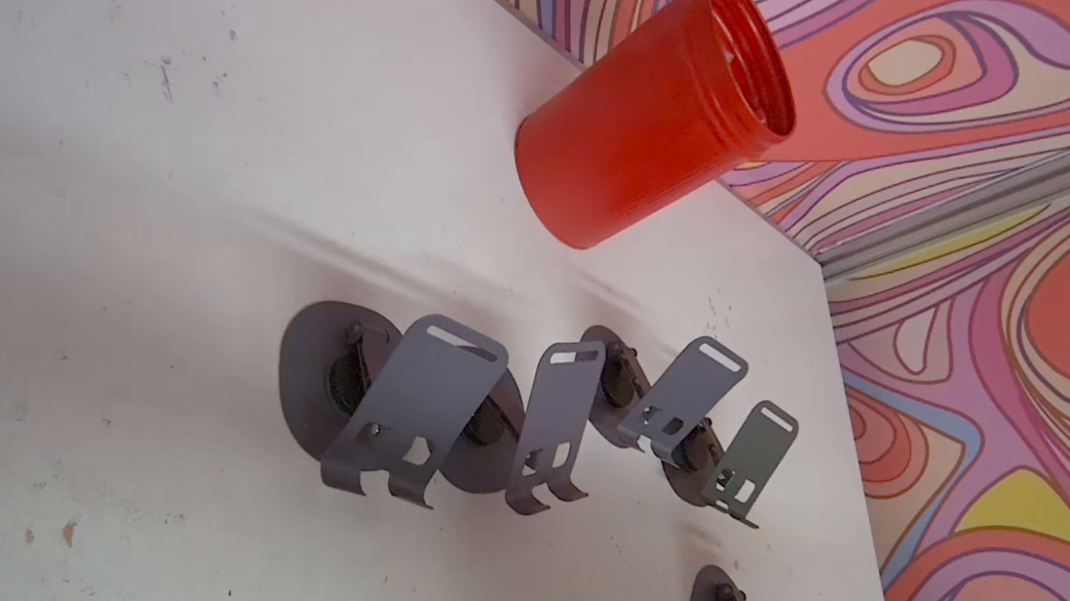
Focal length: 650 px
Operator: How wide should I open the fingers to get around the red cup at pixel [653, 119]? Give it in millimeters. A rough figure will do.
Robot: approx. 101 mm
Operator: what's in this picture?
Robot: several dark grey phone stands and a red cup-like container sit on a scuffed white table, with a colorful swirly pattern behind them.
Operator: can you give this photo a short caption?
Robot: grey phone stands and a red container on a white table by a psychedelic backdrop.
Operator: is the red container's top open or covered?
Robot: open
